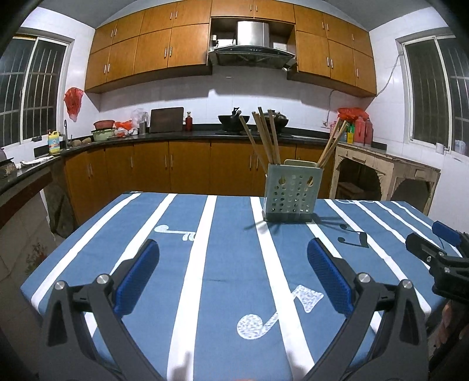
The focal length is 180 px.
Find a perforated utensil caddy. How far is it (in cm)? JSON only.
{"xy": [293, 183], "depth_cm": 39.7}
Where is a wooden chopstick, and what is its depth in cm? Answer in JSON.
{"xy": [274, 134], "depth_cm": 33.7}
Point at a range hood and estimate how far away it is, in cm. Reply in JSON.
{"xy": [251, 50], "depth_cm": 132.0}
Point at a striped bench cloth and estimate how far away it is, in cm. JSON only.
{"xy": [233, 302], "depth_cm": 21.5}
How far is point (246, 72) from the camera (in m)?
1.77
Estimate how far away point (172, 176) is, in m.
1.60
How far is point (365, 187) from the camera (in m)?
1.36
